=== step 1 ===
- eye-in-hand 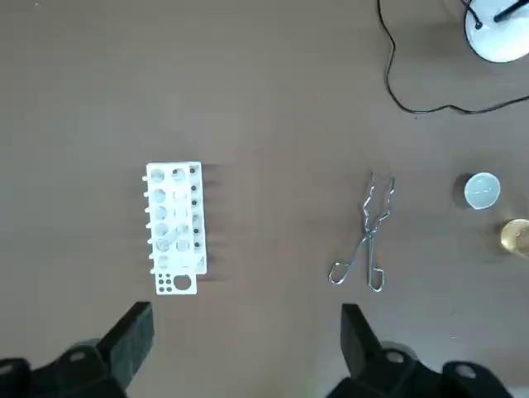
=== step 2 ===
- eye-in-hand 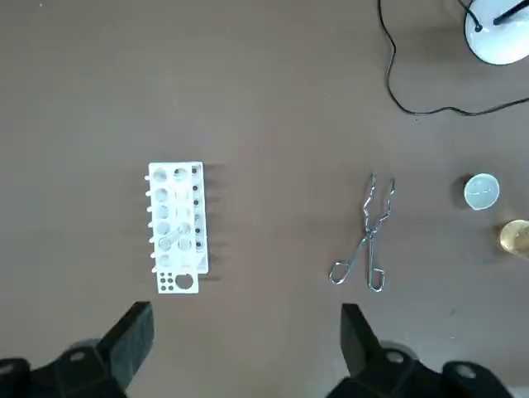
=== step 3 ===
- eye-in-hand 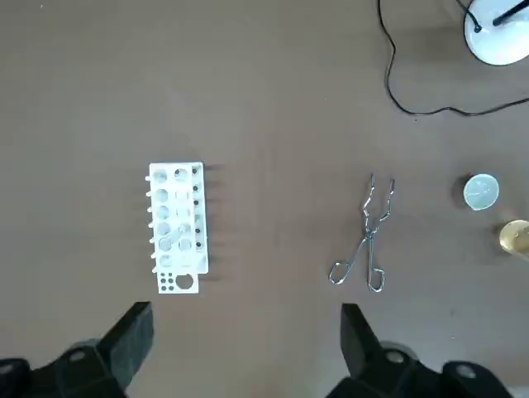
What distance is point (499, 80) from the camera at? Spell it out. fifty-eight centimetres
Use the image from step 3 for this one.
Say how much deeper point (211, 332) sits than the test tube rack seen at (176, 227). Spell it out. thirteen centimetres
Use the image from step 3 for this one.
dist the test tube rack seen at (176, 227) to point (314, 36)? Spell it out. forty-two centimetres
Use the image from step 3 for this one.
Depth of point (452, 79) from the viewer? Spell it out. fifty-eight centimetres
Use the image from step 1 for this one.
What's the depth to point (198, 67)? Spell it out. fifty-eight centimetres
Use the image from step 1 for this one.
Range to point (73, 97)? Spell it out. fifty-nine centimetres
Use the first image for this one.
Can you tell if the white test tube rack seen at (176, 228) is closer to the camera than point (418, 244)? yes
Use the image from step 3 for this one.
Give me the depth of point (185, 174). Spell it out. fifty-four centimetres
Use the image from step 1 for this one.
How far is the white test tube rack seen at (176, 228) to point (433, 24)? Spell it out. fifty-seven centimetres
